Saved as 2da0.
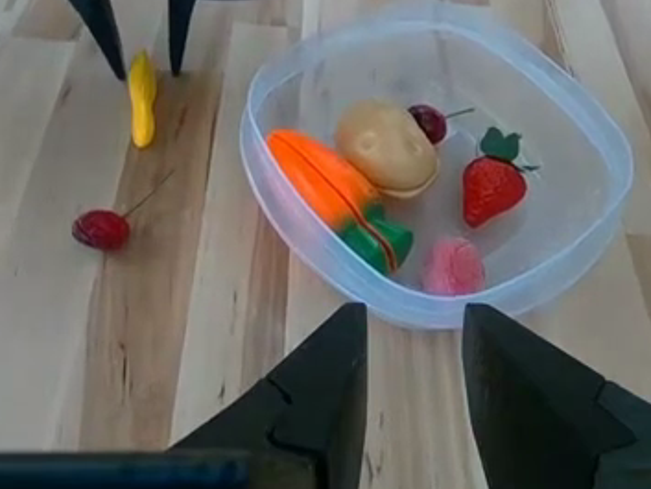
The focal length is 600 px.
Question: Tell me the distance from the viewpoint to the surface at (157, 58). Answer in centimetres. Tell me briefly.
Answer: 36.2 centimeters from the camera.

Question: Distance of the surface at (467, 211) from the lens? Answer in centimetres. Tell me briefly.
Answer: Close to 29.7 centimeters.

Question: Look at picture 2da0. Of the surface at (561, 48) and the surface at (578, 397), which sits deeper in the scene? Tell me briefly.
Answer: Farther: the surface at (561, 48)

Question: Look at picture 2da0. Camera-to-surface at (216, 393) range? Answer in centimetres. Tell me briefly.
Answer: Somewhere near 26.1 centimeters.

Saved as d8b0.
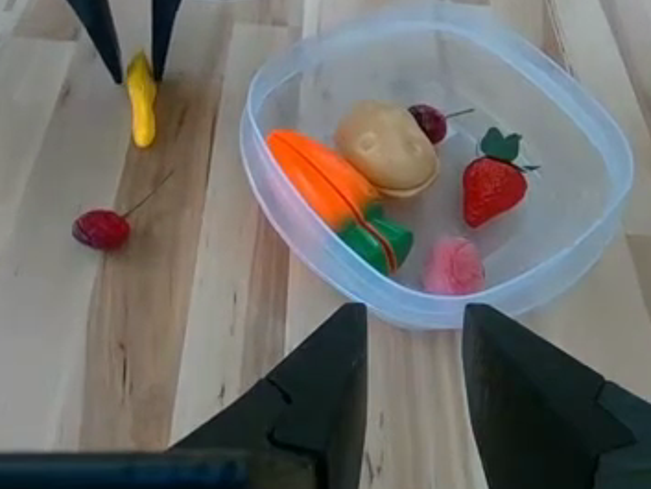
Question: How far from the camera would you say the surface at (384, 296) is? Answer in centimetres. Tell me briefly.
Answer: Looks like 26.6 centimeters.

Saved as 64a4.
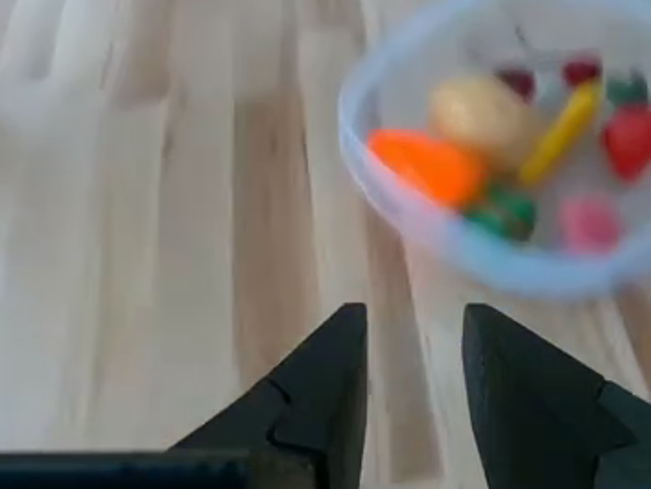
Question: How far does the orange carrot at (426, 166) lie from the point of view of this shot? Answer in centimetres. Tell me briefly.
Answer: Close to 27.8 centimeters.

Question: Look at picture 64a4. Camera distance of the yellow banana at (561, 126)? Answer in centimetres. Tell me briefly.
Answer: About 28.9 centimeters from the camera.

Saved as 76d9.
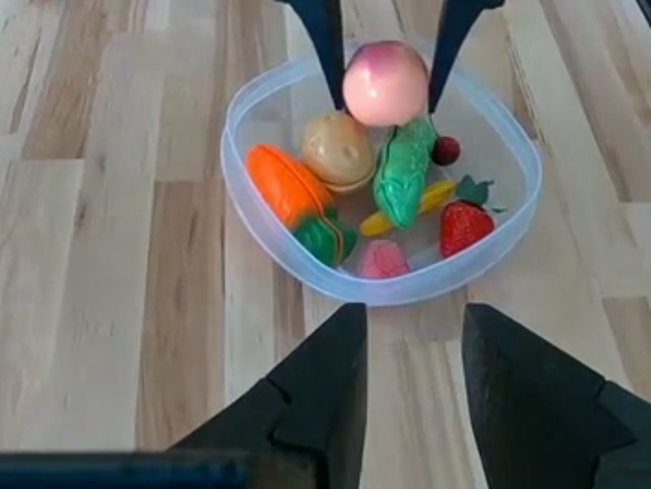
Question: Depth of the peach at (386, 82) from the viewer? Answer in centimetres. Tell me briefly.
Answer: The depth is 32.2 centimeters.

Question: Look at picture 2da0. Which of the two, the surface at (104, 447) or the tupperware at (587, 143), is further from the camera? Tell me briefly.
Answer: Farther: the tupperware at (587, 143)

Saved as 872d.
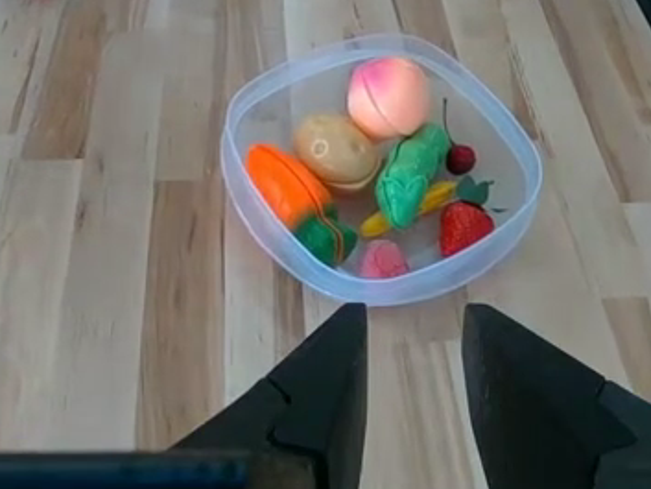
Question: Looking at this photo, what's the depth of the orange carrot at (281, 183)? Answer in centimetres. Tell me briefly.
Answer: 33.9 centimeters, roughly.

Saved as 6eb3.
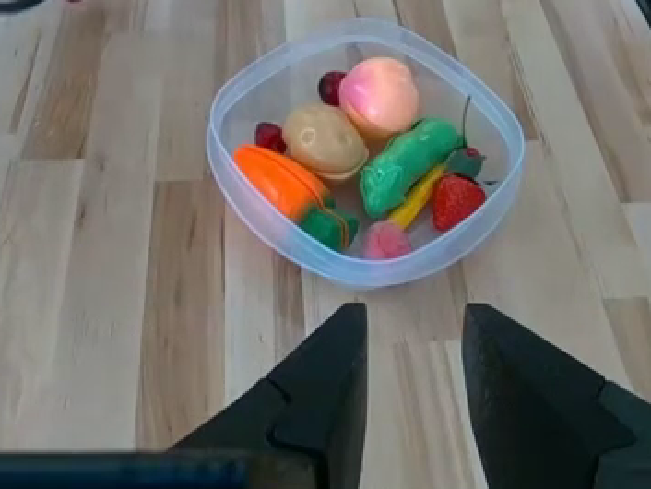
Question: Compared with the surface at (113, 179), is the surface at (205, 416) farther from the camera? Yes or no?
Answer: No

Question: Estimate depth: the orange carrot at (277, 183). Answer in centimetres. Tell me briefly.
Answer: The orange carrot at (277, 183) sits about 34.1 centimeters away.

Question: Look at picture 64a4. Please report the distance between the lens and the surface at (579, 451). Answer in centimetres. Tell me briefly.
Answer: It's roughly 6.0 centimeters from the lens.

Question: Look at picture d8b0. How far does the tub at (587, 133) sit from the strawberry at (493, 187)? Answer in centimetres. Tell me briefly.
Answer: I get 9.4 centimeters.

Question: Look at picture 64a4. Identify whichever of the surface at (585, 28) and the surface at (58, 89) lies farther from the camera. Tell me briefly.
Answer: The surface at (58, 89) is the more distant one.

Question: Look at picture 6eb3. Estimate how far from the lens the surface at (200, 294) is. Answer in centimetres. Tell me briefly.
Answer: The depth is 34.7 centimeters.

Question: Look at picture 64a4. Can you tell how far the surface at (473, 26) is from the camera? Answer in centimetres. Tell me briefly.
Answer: 36.4 centimeters from the camera.

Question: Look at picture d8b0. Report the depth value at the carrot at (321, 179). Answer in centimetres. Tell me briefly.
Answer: Roughly 27.1 centimeters.

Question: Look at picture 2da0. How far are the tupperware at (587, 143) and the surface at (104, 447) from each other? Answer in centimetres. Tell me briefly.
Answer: Close to 28.7 centimeters.

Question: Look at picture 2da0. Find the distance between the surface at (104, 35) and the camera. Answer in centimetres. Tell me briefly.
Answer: About 31.9 centimeters from the camera.

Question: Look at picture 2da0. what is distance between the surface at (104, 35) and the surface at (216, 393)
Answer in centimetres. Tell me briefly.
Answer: Close to 19.5 centimeters.

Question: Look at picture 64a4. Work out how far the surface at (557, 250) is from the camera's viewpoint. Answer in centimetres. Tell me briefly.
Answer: Close to 27.6 centimeters.

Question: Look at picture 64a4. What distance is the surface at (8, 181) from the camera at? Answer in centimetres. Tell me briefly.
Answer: 38.1 centimeters.

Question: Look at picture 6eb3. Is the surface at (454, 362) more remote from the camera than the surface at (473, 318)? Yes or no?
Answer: Yes

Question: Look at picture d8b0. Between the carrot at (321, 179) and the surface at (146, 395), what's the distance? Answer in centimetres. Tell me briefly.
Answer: The distance is about 11.9 centimeters.

